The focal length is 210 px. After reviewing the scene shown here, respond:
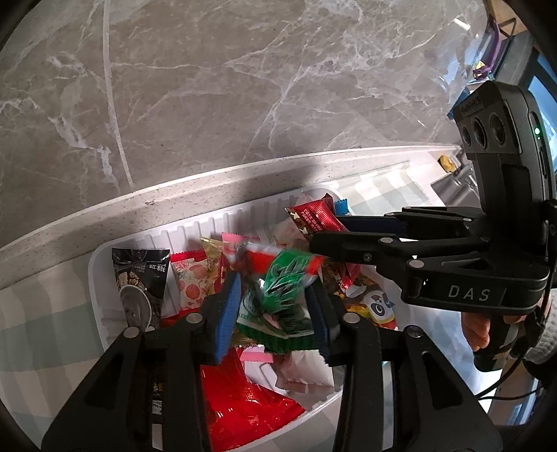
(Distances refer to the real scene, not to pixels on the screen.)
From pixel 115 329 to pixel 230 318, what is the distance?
11.7cm

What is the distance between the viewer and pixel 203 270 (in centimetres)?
17.8

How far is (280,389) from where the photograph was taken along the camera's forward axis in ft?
0.477

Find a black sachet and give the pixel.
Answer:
(139,278)

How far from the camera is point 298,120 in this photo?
0.184 meters

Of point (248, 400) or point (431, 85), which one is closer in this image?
point (248, 400)

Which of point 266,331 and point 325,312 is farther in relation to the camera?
point 266,331

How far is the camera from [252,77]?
0.410ft

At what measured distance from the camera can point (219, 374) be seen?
0.109 meters

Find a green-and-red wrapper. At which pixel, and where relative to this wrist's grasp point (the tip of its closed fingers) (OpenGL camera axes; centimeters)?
(285, 278), offset (0.6, 0.7, 2.4)

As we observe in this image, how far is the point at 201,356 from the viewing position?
2.49 inches

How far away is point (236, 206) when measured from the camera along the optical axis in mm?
206

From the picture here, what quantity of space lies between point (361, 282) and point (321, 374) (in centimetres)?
8.4

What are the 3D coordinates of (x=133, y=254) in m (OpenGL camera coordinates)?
(-0.115, -0.025, -0.149)

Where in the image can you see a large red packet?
[243, 400]

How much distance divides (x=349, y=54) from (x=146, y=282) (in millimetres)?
253

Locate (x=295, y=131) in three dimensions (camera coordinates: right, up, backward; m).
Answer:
(0.021, 0.090, -0.195)

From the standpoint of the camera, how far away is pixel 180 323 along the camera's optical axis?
0.240 ft

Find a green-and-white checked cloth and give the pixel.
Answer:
[38, 313]

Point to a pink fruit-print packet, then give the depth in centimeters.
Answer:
[189,281], 17.1 centimeters

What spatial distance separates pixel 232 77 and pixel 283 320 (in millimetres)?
154

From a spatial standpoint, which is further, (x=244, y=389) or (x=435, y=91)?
(x=435, y=91)
